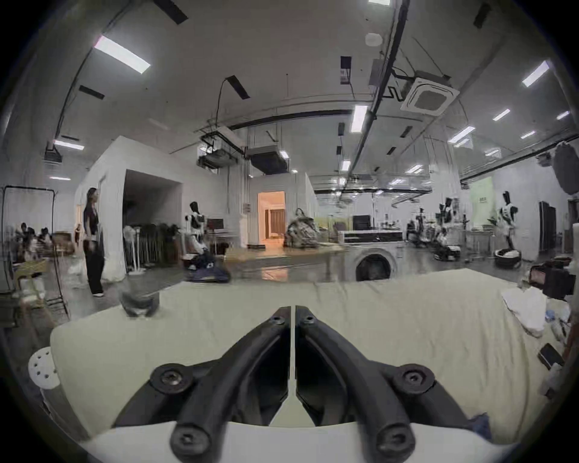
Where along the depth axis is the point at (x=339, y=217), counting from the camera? 7.97m
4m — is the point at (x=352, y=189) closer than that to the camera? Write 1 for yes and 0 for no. 0
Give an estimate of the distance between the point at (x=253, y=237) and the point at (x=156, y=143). 5.65m
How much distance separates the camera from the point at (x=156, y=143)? 4.81m
